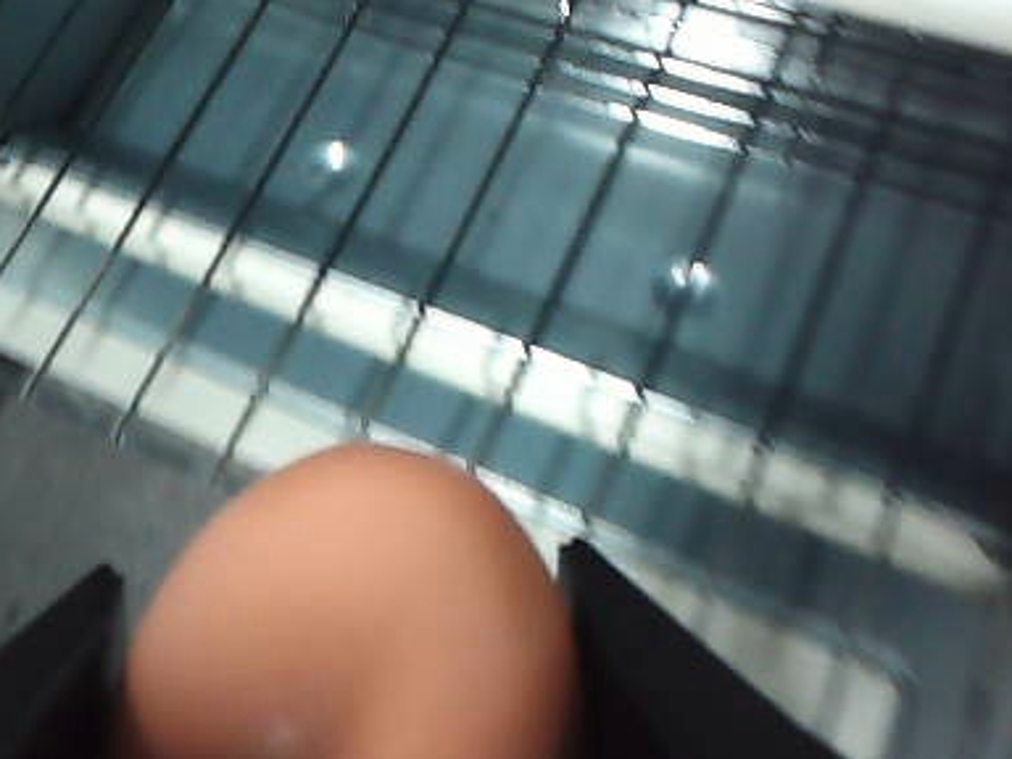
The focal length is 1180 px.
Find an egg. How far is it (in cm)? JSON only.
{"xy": [349, 731], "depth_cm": 9.0}
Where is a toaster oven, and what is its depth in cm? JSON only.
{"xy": [267, 164], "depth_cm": 33.7}
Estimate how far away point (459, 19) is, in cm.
33.2
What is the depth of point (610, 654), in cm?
9.6
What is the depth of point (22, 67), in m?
0.321
